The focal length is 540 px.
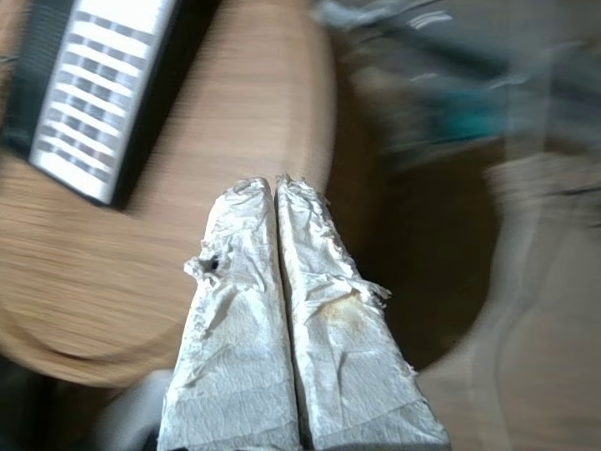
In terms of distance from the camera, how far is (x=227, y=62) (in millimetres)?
395

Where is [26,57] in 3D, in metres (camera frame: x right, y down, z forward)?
(-0.227, -0.139, 0.418)

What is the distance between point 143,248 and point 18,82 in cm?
18.1

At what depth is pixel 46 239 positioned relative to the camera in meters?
0.45

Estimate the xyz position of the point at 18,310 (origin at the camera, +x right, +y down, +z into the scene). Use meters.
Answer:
(-0.250, 0.076, 0.445)

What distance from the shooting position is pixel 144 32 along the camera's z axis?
36.6 centimetres

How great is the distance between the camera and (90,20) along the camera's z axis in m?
0.39

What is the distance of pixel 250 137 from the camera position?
38.2 centimetres

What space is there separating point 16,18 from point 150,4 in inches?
8.25

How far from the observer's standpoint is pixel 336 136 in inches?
14.95

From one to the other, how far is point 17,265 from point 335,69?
1.066 ft

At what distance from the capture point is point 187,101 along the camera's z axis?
40.7cm

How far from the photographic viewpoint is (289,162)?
36.4cm

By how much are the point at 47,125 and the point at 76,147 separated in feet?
0.12

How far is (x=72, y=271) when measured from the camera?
1.409 feet

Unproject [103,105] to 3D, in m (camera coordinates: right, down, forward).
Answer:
(-0.147, -0.089, 0.385)

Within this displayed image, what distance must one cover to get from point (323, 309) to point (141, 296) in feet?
1.09

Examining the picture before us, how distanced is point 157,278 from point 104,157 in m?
0.10
